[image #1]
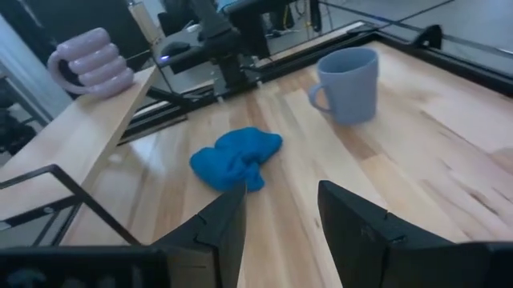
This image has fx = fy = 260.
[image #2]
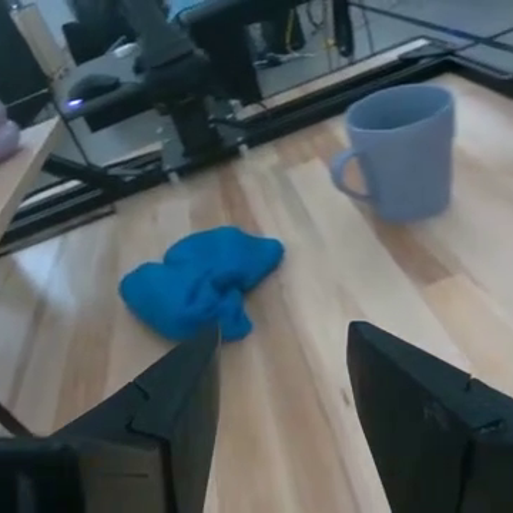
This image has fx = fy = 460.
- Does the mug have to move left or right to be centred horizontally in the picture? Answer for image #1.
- Left.
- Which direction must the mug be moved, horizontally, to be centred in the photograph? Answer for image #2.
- Left.
